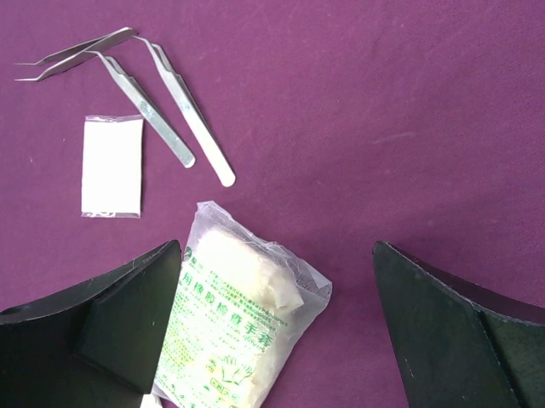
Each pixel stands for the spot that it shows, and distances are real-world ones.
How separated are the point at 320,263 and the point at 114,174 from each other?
0.511ft

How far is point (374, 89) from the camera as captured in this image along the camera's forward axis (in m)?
0.168

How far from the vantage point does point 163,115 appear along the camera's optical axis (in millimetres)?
221

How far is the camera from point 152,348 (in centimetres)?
11.6

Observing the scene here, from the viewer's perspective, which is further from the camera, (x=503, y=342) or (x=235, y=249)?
(x=235, y=249)

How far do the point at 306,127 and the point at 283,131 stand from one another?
0.046ft

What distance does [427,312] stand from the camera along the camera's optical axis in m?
0.095

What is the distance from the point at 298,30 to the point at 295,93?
35mm

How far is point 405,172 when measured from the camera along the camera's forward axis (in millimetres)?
162

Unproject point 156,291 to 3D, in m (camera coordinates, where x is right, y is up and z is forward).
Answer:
(-0.044, -0.030, 0.119)

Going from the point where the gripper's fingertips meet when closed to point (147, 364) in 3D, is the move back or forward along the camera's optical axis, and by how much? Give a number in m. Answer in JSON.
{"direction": "back", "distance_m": 0.037}

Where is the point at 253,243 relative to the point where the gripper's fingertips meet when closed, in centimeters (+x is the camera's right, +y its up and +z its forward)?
(-1.3, -0.1, 3.1)

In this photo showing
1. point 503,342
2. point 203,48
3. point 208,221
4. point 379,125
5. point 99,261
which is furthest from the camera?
point 99,261

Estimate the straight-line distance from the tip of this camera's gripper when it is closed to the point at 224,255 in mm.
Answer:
38

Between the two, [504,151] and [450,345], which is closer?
[450,345]

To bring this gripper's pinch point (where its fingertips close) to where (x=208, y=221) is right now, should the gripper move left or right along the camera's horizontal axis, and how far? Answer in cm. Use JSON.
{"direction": "left", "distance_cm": 3.8}

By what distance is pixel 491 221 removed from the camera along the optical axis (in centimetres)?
14.7

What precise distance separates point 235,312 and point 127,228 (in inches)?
4.49

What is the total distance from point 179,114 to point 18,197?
0.183 metres

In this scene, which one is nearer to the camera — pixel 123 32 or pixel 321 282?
pixel 321 282

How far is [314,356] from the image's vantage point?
0.594ft

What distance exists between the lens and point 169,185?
22.0cm

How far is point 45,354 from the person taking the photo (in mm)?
64

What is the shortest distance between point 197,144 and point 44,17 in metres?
0.190

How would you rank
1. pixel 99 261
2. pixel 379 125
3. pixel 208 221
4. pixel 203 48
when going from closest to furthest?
pixel 379 125, pixel 208 221, pixel 203 48, pixel 99 261

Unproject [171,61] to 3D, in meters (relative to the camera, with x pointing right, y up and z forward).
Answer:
(-0.071, 0.097, 0.218)

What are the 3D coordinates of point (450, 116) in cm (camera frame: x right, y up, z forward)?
(7.9, 4.3, 15.4)
